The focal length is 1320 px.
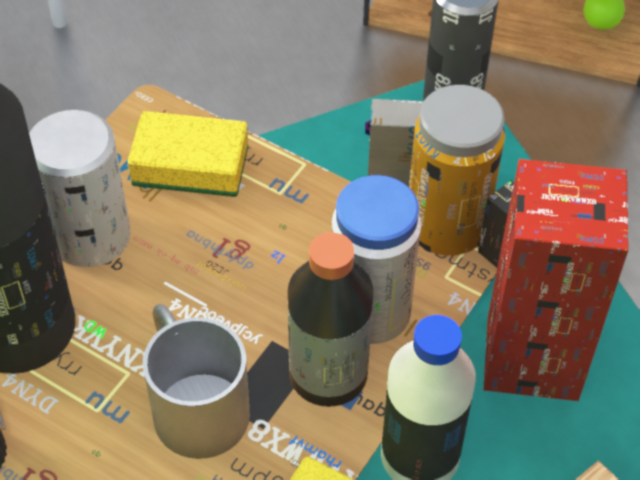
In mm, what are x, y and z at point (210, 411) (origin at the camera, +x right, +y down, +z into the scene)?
(-75, 118, 908)

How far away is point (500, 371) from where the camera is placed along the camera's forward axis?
0.973 m

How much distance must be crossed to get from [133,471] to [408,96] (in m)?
0.429

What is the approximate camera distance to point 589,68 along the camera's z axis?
95.47 inches

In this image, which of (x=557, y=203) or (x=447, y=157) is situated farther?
(x=447, y=157)

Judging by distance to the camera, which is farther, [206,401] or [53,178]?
[53,178]

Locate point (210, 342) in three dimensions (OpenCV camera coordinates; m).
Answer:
(-0.080, 0.075, 0.960)

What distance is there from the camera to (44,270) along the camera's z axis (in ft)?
3.062

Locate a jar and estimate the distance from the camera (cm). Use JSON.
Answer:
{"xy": [383, 246], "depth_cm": 91.7}

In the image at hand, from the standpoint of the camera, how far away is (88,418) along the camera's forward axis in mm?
979

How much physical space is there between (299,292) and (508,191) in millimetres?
212

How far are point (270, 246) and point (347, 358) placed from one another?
0.560ft

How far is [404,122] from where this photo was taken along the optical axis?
1055 millimetres

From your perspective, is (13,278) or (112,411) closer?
(13,278)

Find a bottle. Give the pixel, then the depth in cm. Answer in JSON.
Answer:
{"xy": [427, 403], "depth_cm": 85.5}

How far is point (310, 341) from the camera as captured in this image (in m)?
0.920

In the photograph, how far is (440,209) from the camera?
101.9 cm

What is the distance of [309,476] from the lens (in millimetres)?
925

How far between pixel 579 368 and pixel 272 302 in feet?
0.806
